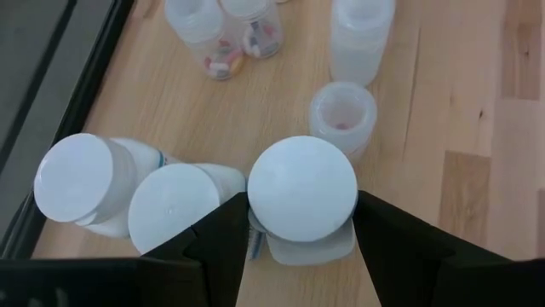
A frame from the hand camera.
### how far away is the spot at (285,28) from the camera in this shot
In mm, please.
393 mm.

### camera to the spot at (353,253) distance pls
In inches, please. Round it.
It's roughly 12 in from the lens.

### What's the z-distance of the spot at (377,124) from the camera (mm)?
The camera is 334 mm from the spot at (377,124).

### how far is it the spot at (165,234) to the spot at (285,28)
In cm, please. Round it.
roughly 36 cm

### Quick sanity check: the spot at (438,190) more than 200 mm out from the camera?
yes

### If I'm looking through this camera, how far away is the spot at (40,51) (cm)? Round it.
Roughly 164 cm from the viewpoint.

